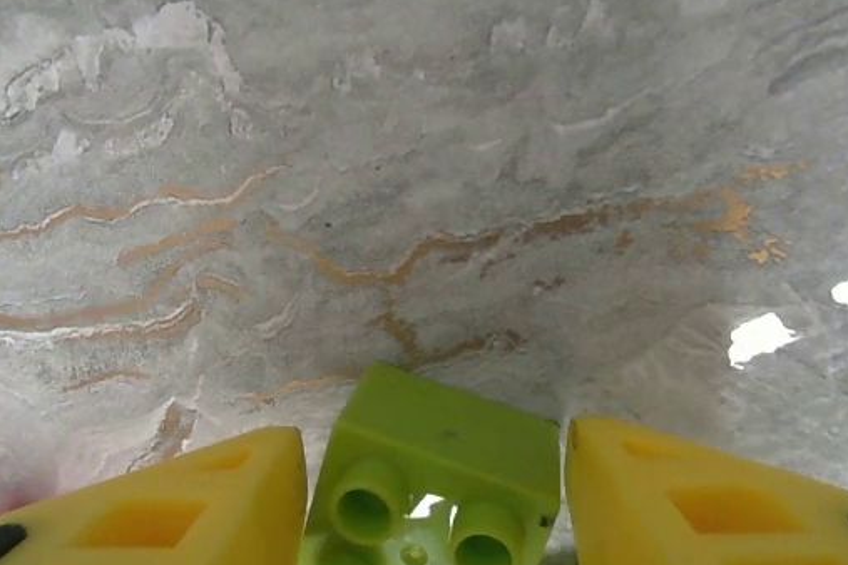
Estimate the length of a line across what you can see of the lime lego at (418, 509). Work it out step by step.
Physical size ≈ 3.3 cm
Edge pixels: (320, 477), (544, 551)
Size in pixels = √((544 − 320)² + (551 − 477)²) = 236 px
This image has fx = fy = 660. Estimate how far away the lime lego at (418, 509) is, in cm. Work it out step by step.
Depth = focal length × physical size ÷ size in pixels = 660 × 3.3 ÷ 236 = 9.2 cm
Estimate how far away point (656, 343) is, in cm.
9.5
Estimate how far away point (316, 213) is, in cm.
10.1
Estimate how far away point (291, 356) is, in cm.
10.7
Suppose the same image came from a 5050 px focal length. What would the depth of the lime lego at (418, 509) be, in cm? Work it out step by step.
Depth = focal length × physical size ÷ size in pixels = 5050 × 3.3 ÷ 236 = 70.6 cm
